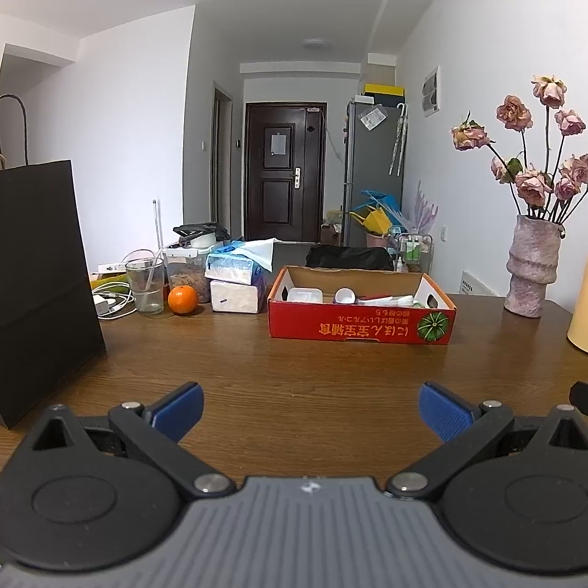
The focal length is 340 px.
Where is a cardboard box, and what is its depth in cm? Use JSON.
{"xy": [327, 321], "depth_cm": 57.2}
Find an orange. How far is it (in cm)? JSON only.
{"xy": [182, 299], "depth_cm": 64.9}
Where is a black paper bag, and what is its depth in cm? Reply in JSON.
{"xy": [26, 327], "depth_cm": 33.2}
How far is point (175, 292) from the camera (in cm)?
65.4
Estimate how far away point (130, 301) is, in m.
0.707
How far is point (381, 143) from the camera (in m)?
2.945
